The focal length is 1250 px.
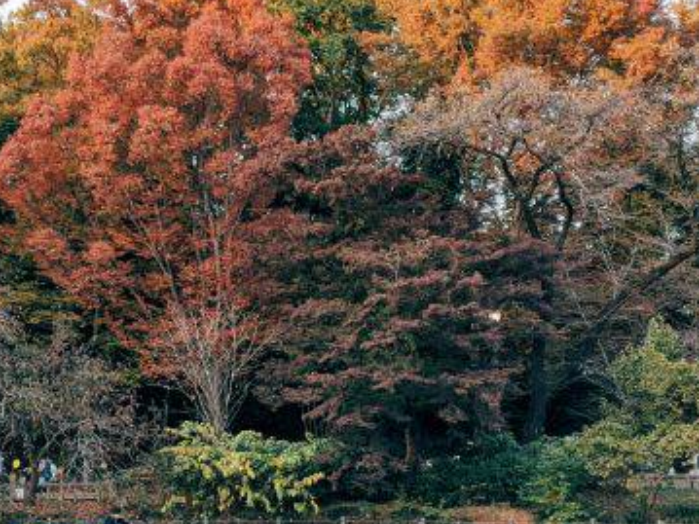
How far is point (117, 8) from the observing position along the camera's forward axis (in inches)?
2148

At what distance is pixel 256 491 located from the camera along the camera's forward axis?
149 feet

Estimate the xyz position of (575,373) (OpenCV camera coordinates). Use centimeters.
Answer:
(962, 474, 5422)

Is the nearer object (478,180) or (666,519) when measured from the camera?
(666,519)

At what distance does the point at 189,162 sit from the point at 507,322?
1402cm

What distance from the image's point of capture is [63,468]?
149 ft

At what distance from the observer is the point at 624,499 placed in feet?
152

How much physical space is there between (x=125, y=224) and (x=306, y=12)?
45.0ft

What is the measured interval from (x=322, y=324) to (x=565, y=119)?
1213 cm

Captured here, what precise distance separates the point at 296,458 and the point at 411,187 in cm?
1255

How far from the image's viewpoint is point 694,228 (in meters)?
53.7

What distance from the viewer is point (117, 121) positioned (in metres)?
48.6

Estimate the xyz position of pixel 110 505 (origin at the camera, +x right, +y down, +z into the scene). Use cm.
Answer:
(-864, 879, 4453)

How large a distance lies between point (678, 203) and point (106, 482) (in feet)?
90.9

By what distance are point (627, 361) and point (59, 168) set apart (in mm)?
23406

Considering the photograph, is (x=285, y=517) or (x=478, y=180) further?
(x=478, y=180)

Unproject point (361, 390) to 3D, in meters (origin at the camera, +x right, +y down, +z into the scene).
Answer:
(0.41, 4.64, 45.21)

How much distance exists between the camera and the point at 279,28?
49899 mm

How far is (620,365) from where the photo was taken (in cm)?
4763

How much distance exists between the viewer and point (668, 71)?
55124 mm

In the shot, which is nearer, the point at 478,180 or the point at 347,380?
the point at 347,380
